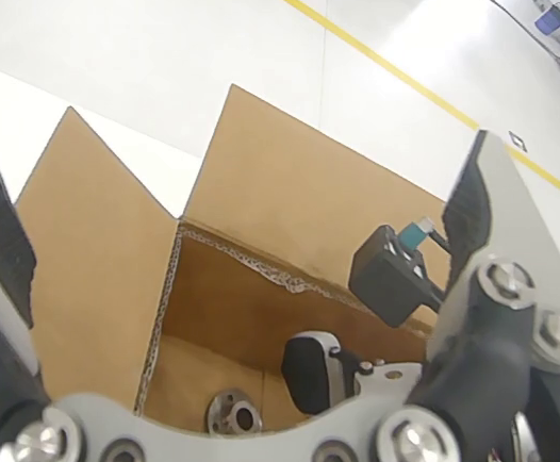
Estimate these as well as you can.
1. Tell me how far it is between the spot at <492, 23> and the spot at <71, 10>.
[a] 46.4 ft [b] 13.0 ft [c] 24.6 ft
b
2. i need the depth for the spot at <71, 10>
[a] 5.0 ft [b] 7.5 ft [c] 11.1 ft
a
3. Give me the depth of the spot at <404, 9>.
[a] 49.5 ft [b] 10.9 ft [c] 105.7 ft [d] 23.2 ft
b
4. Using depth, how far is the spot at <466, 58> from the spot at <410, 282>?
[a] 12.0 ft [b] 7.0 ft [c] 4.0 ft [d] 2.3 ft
a
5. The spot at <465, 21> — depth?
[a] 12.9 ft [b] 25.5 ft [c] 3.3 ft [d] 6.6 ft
a
